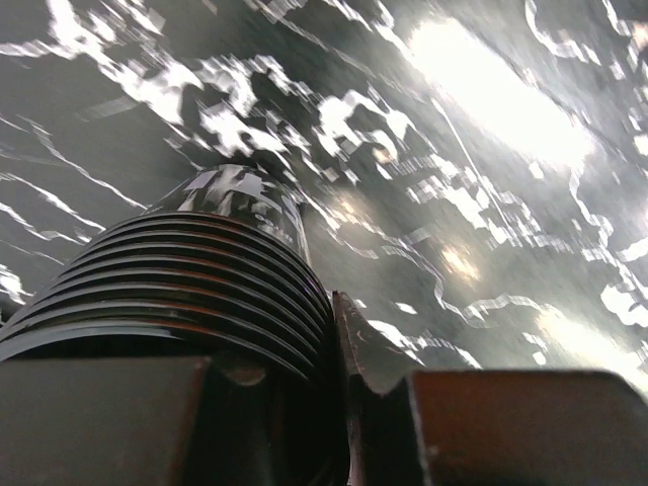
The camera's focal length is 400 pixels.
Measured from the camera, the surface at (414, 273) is 0.23 m away.
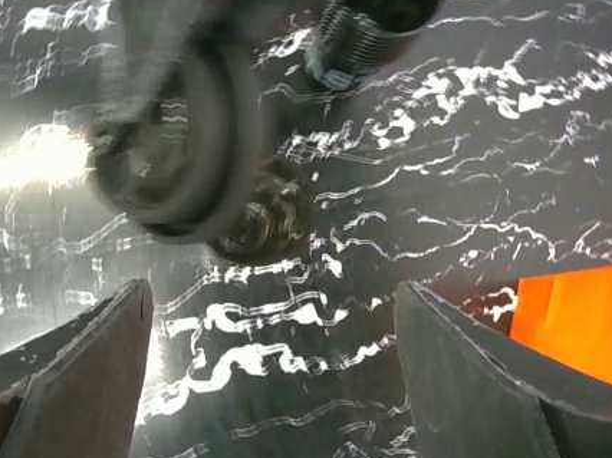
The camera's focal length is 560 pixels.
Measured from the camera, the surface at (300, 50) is 0.52 m away.
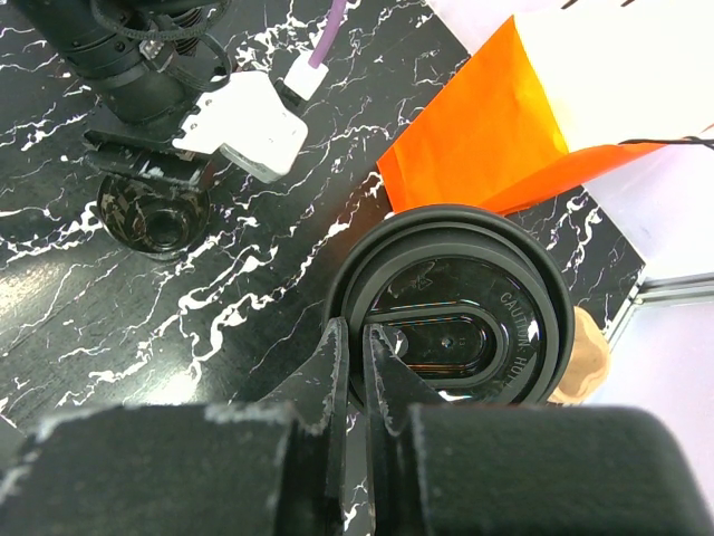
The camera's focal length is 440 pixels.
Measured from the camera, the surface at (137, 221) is 0.45 m away.
